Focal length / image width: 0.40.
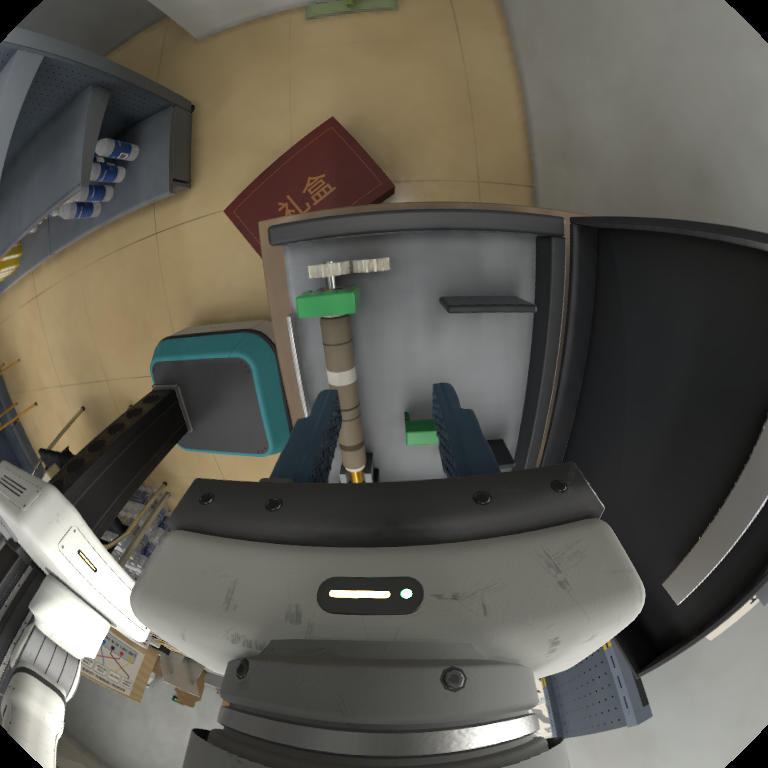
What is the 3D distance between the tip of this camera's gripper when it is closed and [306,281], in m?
0.10

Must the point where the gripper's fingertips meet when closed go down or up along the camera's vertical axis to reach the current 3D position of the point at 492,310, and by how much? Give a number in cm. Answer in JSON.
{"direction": "up", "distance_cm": 5.1}

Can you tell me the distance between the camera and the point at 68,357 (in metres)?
1.11

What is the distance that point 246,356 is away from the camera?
811mm

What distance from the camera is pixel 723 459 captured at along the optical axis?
77 mm

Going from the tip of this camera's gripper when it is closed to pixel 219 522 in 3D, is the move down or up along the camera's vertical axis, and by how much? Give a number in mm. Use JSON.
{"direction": "down", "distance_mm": 24}

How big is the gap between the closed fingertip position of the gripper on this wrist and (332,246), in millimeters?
105

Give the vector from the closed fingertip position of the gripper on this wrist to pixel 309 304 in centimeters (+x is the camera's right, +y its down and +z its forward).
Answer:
(-4.0, -5.2, -0.8)

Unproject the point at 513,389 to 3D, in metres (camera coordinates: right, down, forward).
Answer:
(0.098, 0.004, 0.221)

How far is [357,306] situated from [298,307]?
0.104 feet

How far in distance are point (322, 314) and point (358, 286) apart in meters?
0.03

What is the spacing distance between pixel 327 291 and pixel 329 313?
0.046ft

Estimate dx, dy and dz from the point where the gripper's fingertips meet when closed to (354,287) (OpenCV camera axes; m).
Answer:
(-0.018, -0.064, 0.004)

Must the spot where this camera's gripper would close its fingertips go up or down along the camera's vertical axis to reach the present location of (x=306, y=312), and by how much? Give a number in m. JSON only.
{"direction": "up", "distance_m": 0.048}

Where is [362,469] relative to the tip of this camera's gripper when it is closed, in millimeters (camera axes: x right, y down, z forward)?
(-18, 55, 65)

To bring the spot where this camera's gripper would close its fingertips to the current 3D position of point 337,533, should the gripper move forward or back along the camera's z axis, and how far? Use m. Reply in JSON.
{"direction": "back", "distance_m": 0.103}

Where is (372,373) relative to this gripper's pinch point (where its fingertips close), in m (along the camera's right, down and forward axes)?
(-0.009, -0.017, 0.055)

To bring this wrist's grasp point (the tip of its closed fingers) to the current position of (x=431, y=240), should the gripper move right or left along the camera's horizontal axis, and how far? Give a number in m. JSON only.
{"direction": "right", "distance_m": 0.029}

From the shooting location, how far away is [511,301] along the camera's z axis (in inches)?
6.72

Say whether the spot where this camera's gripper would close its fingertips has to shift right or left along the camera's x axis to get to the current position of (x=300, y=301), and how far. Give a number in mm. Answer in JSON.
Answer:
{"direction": "left", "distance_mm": 45}
